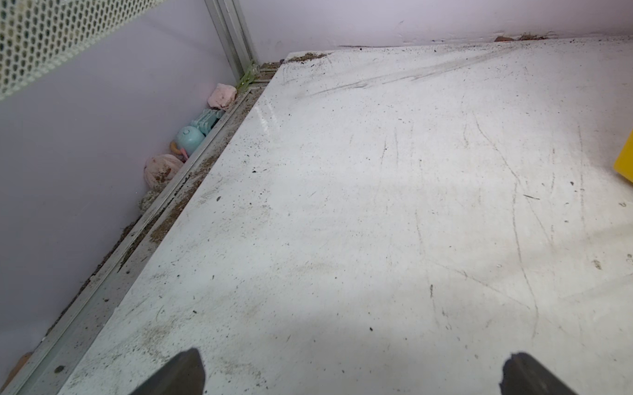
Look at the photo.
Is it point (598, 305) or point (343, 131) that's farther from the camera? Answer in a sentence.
Point (343, 131) is the farther one.
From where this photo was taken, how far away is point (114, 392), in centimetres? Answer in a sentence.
I'd say 19.1cm.
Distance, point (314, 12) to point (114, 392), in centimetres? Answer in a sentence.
It's about 40.7cm.
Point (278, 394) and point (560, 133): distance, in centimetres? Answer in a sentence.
I'd say 26.9cm.
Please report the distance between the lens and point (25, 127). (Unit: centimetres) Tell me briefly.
26.1cm, roughly.
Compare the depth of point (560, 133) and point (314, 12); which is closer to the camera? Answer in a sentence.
The closer one is point (560, 133).
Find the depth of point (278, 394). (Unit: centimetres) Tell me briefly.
Around 16.6cm.
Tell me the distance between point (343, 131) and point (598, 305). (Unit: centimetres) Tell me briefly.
22.5cm or so.
